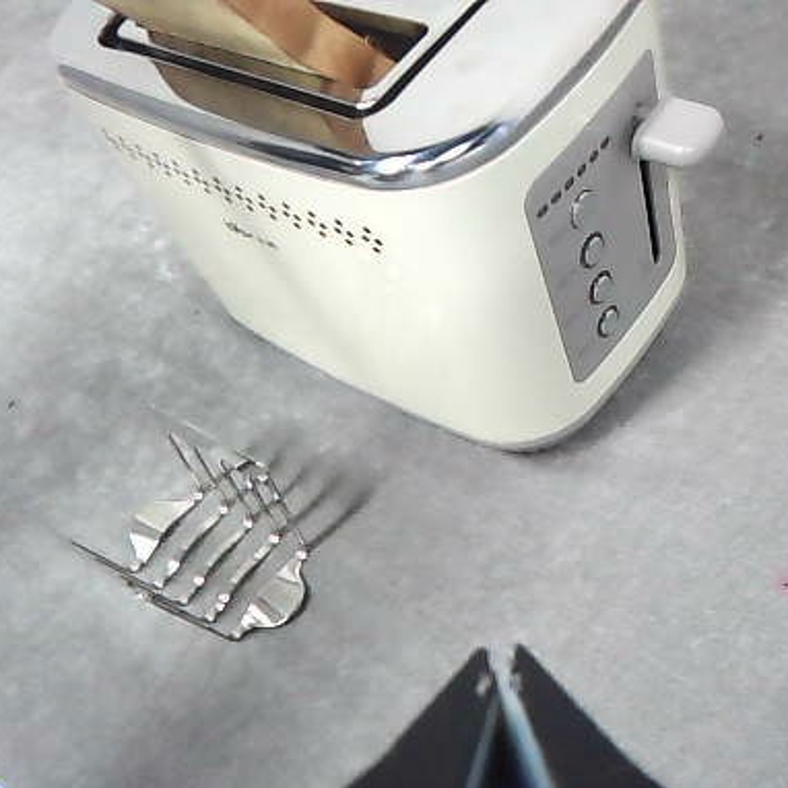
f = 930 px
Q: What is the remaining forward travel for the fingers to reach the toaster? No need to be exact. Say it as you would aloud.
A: twenty-two centimetres
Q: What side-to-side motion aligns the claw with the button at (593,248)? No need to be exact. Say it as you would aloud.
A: right: four centimetres
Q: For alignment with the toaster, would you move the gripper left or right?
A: left
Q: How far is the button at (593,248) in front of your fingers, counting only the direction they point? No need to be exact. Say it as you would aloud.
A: twenty-six centimetres
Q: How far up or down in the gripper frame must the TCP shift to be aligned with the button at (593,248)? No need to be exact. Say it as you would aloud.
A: up: three centimetres
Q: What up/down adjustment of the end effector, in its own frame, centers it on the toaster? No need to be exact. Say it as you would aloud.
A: up: four centimetres
